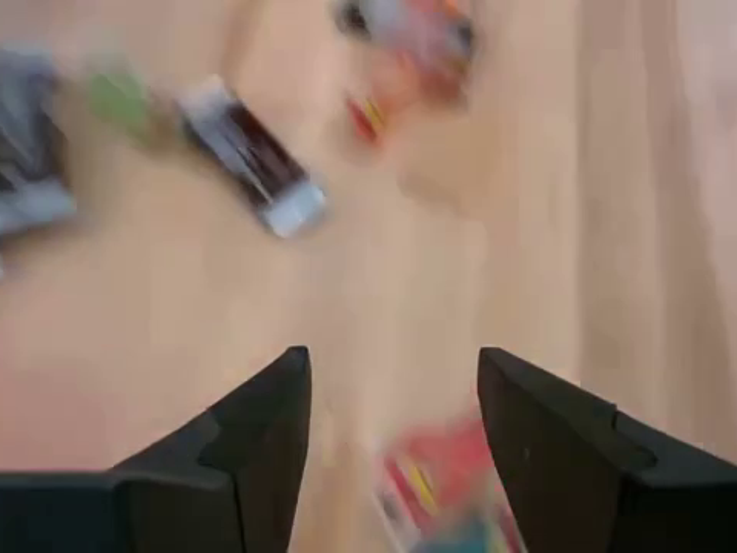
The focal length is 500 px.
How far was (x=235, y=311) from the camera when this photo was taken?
196mm

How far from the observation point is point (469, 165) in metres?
0.247

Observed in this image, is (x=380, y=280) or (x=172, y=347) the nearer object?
(x=172, y=347)

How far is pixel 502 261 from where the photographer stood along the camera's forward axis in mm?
229

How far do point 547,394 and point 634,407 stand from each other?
0.162 meters

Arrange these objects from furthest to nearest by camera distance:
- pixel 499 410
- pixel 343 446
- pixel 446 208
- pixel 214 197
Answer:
1. pixel 446 208
2. pixel 214 197
3. pixel 343 446
4. pixel 499 410

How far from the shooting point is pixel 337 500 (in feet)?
0.581

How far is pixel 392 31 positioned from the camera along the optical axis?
26.7 cm

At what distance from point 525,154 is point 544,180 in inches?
0.65

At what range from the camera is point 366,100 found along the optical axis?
243 mm

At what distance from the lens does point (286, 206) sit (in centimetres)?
21.0

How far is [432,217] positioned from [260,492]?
179mm

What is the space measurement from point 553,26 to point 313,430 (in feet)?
0.886

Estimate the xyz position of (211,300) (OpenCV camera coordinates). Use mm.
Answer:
(-63, 9, 196)

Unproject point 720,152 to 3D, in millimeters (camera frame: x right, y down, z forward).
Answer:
(200, -70, 287)

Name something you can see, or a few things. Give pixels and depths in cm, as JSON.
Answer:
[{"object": "red-wrapped sweet", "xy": [439, 484], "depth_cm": 17.7}]

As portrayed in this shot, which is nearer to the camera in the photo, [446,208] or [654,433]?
[654,433]

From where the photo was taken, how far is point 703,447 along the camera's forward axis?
214 millimetres
